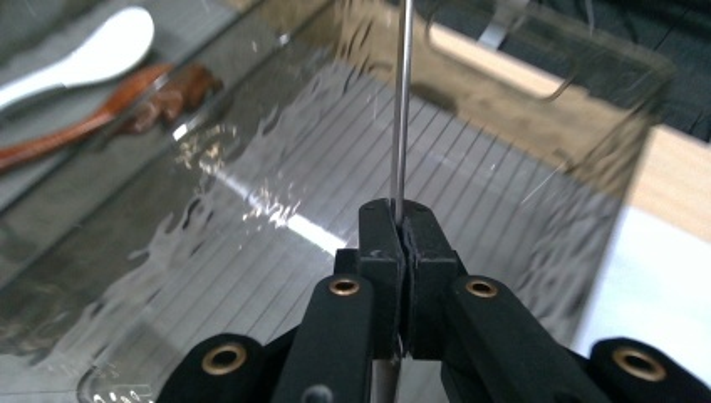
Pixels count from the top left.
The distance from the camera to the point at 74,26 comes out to 25.6 cm.
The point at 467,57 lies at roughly 21.7 cm from the camera.
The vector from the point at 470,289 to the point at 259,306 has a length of 13.7 cm.
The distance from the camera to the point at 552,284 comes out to 14.7 cm.
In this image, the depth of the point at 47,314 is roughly 13.6 cm.
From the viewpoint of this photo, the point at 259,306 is 18.1 cm away.
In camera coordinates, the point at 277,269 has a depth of 18.9 cm.
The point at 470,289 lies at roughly 6.9 cm from the camera.
